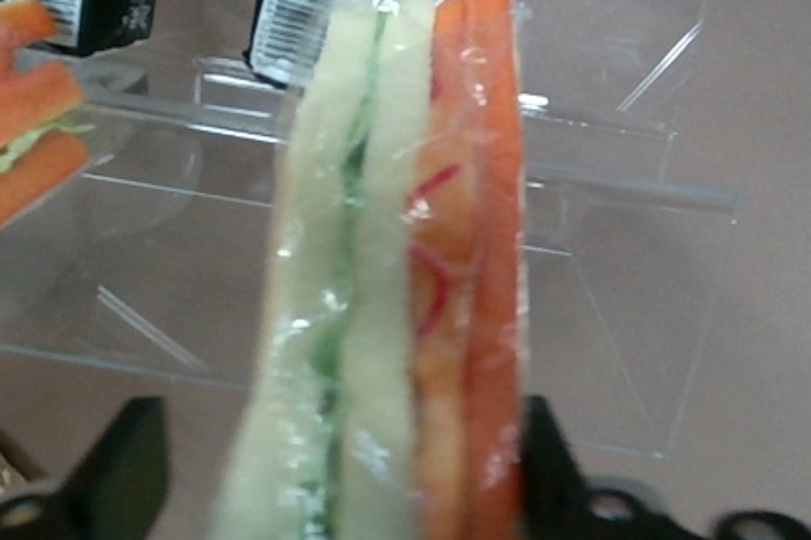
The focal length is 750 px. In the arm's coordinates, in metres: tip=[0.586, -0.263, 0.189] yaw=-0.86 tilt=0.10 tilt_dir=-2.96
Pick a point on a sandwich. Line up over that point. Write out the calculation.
Sandwich: pixel (385, 332)
Spot straight below the gripper: (343, 417)
Error right in the picture: about 0.010 m
Error up in the picture: about 0.027 m
Picture right, in the arm's axes = (cos(yaw), sin(yaw)) = (cos(-0.86), sin(-0.86)) = (0.652, -0.758)
Picture up, in the arm's axes = (-sin(yaw), cos(yaw)) = (0.758, 0.652)
Move = error right * picture right + error up * picture up = 0.010 * (0.652, -0.758) + 0.027 * (0.758, 0.652) = (0.027, 0.010) m
Target = tip + move = (0.586, -0.263) + (0.027, 0.010) = (0.613, -0.253) m
Length of the move = sqrt(0.027^2 + 0.010^2) = 0.029 m
Lined up already (within 0.02 m)? 0.029 >= 0.02, so no
